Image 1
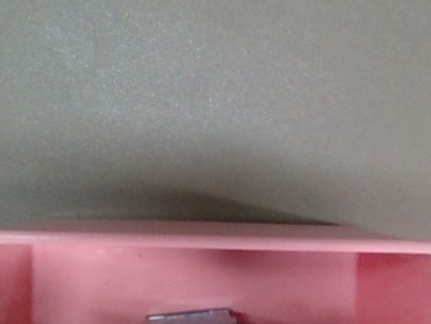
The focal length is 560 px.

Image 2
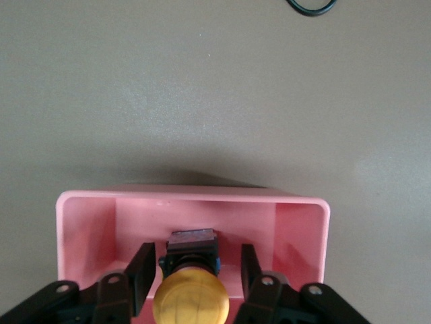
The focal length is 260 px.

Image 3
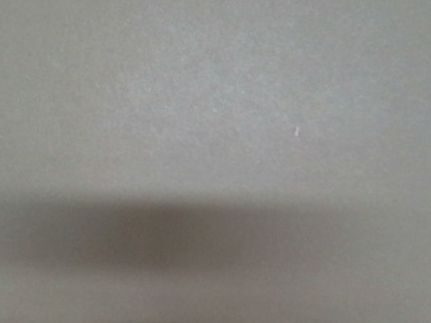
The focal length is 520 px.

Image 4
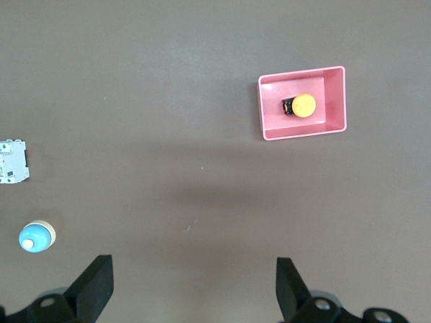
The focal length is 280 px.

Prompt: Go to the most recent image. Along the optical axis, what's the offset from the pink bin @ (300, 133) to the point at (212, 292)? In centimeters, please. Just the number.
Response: 12.2

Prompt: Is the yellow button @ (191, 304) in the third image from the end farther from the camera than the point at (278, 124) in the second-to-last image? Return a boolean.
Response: False

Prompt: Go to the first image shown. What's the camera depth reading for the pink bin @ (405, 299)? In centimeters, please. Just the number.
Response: 17.6

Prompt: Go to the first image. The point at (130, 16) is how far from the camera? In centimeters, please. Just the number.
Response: 21.4

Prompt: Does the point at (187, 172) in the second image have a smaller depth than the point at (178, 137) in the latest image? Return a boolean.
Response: True

